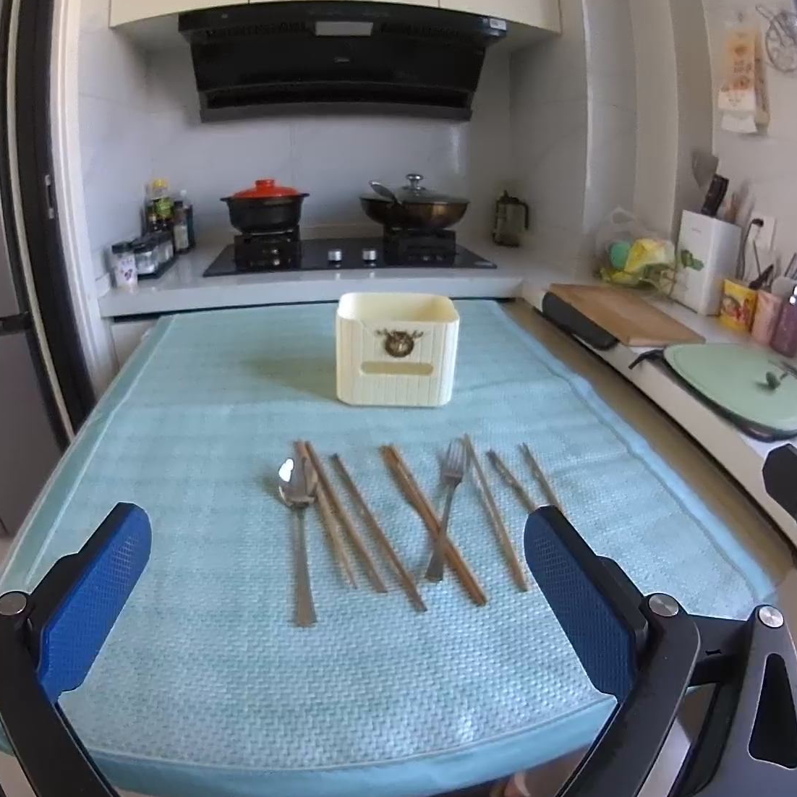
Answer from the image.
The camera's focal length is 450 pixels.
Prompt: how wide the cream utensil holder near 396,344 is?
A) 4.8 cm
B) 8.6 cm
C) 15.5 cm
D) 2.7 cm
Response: C) 15.5 cm

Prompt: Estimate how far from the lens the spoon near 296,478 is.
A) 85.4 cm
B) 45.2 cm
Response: B) 45.2 cm

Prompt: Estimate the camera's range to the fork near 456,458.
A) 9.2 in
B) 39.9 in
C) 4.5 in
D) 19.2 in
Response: D) 19.2 in

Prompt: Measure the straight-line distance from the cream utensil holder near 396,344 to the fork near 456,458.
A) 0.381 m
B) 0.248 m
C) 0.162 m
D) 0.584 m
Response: C) 0.162 m

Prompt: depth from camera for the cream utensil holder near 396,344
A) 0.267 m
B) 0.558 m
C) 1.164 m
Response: B) 0.558 m

